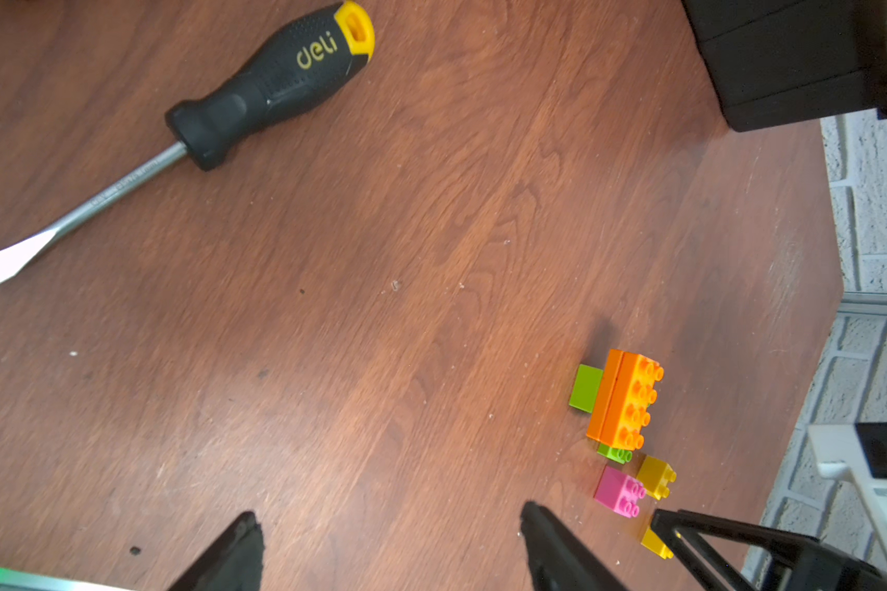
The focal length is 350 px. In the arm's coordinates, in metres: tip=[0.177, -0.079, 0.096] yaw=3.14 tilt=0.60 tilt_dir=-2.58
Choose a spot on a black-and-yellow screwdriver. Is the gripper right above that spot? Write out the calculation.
Black-and-yellow screwdriver: at (272, 81)
Spot straight below the gripper: (305, 397)
Gap right in the image ≈ -0.012 m
Gap up in the image ≈ 0.126 m
Image right, in the arm's axes = (cos(yaw), sin(yaw)) = (cos(3.14), sin(3.14)) = (-1.000, 0.002)
Image up, in the arm's axes = (-sin(yaw), cos(yaw)) = (-0.002, -1.000)
Move = gap right · image right + gap up · image up = -0.012 · (-1.000, 0.002) + 0.126 · (-0.002, -1.000) = (0.012, -0.126) m
Goal = tip + move = (0.177, -0.079) + (0.012, -0.126) = (0.189, -0.205) m
Length of the move = √(0.012² + (-0.126)²) = 0.127 m
Lined up (within 0.02 m)? 0.127 ≥ 0.02, so no
